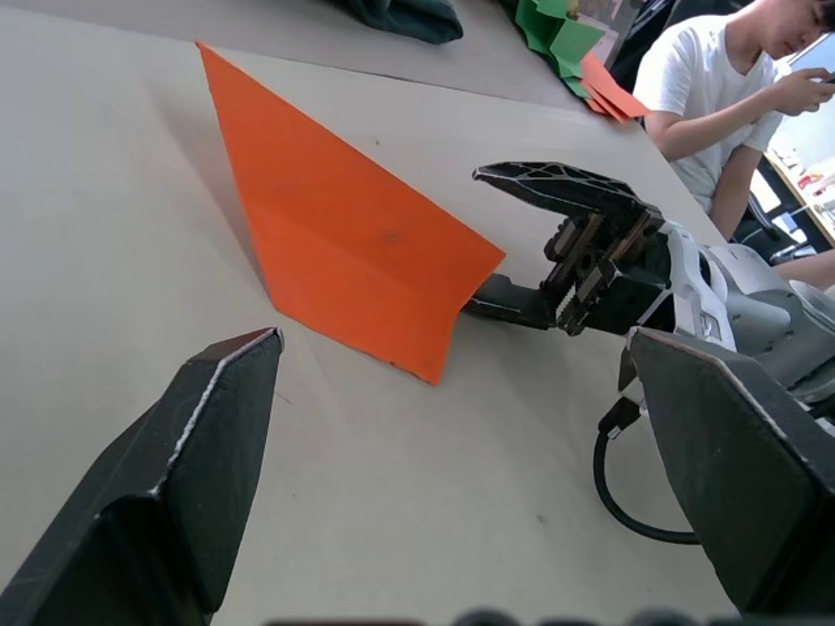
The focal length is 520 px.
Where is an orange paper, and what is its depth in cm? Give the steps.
Position in the image: (367, 261)
Opposite edges: (267, 286), (360, 153)
Size in the image = √((360 - 267)² + (286 - 153)²) = 162 px
True size ≈ 7.5 cm
Depth = focal length · true size / size in the image = 520 · 7.5 / 162 = 24.1 cm
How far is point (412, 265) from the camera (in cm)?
25.4
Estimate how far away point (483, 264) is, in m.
0.257
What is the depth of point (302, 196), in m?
0.235
